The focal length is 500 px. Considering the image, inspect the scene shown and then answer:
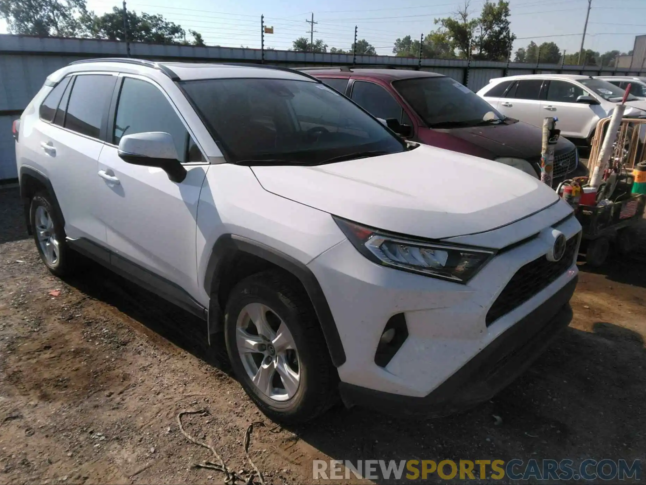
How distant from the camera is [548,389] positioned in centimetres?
307

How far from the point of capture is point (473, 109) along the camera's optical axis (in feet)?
21.5

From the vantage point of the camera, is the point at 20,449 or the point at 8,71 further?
the point at 8,71

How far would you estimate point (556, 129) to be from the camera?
4642 mm

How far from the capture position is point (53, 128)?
4.18 metres

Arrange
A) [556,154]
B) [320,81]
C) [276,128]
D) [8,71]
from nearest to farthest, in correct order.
[276,128], [320,81], [556,154], [8,71]

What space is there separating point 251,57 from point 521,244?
12.0 m

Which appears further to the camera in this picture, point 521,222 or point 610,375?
point 610,375

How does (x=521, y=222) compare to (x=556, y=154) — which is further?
(x=556, y=154)

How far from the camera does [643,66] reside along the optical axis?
5271cm

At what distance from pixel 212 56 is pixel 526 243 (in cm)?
1087

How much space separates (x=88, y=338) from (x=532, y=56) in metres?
81.3

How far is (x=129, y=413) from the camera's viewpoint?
286 centimetres

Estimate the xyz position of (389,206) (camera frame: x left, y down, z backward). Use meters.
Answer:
(-0.30, -0.16, -2.28)

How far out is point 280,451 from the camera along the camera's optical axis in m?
2.58

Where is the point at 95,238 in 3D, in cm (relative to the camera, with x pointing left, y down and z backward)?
(169, -3, -374)

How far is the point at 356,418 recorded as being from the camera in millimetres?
2830

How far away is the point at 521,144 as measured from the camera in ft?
18.6

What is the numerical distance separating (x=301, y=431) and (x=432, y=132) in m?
4.01

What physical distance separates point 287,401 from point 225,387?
67 cm

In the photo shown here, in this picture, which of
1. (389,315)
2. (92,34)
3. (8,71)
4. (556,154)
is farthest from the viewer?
(92,34)

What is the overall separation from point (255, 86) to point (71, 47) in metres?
7.64

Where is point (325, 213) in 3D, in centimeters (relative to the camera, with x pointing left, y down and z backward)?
(-1, -13, -228)
